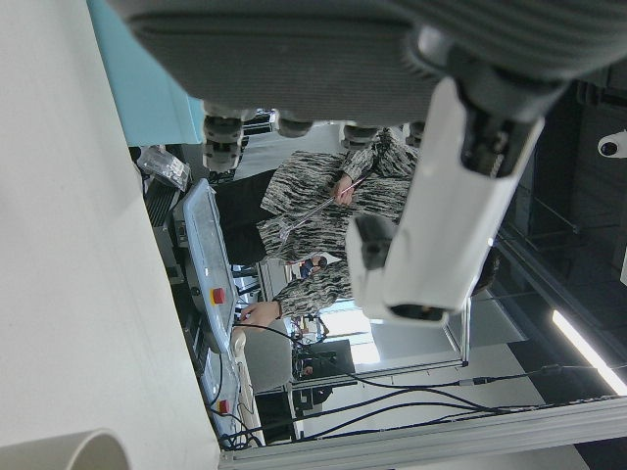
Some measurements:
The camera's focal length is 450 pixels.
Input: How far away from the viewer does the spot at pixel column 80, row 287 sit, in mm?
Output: 411 mm
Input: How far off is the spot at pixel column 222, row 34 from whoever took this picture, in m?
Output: 0.074 m
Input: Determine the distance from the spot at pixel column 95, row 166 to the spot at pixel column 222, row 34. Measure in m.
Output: 0.452 m
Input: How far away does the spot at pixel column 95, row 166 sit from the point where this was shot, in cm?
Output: 47.1 cm
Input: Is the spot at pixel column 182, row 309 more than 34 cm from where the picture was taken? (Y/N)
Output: Y
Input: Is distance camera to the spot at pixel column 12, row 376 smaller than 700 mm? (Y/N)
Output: Y
